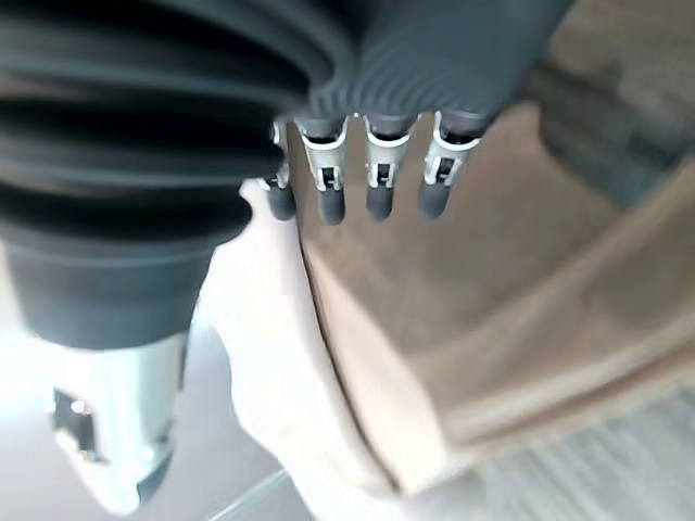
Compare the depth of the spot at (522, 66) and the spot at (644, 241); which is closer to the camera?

The spot at (522, 66) and the spot at (644, 241) differ in depth, and the closer of them is the spot at (522, 66).

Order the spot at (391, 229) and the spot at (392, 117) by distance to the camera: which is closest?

Looking at the spot at (391, 229) and the spot at (392, 117), the camera sits closer to the spot at (392, 117).

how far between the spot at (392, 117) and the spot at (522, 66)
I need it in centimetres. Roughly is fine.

A string stretched from the spot at (392, 117) to the spot at (522, 66) would measure 3 centimeters.

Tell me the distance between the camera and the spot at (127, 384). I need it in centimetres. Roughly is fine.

The camera sees the spot at (127, 384) at a depth of 8 centimeters.

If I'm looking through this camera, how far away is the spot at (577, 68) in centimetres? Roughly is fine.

The spot at (577, 68) is at a depth of 51 centimeters.

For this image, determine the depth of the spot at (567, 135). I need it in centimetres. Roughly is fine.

The camera depth at the spot at (567, 135) is 56 centimeters.

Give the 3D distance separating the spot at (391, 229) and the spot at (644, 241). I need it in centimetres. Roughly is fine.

The spot at (644, 241) lies at a distance from the spot at (391, 229) of about 24 centimeters.

